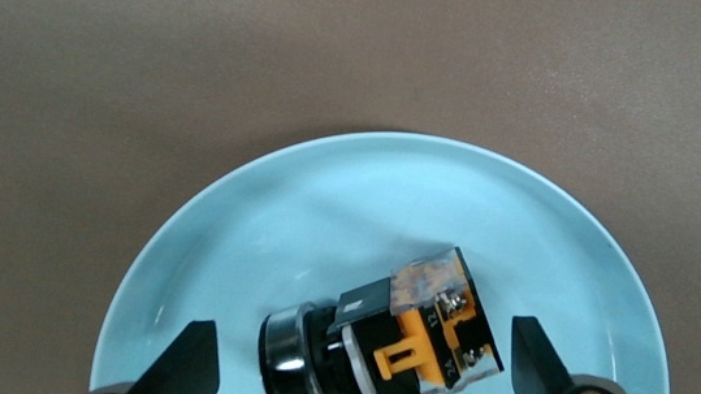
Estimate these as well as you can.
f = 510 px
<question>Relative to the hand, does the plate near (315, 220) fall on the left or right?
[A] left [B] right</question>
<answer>[A] left</answer>
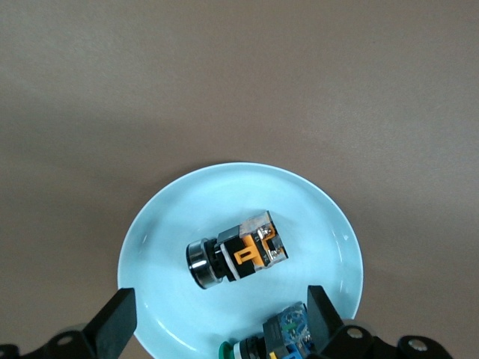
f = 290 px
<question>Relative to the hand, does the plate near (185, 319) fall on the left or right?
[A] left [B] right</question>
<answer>[A] left</answer>
